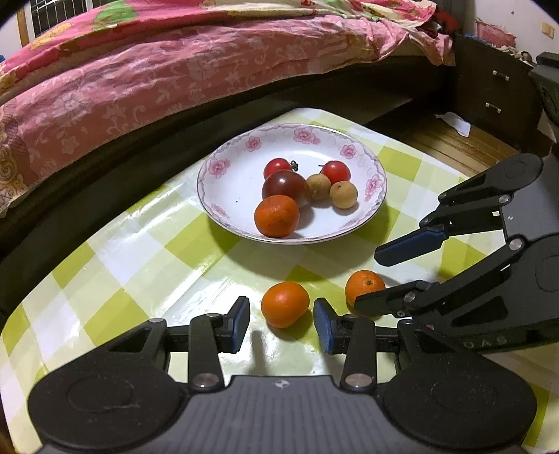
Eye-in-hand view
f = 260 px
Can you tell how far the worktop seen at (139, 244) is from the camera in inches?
8.9
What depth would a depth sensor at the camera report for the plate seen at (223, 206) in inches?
9.4
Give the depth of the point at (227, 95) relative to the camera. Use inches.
11.7
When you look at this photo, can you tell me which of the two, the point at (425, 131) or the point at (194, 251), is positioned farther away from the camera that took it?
point at (425, 131)
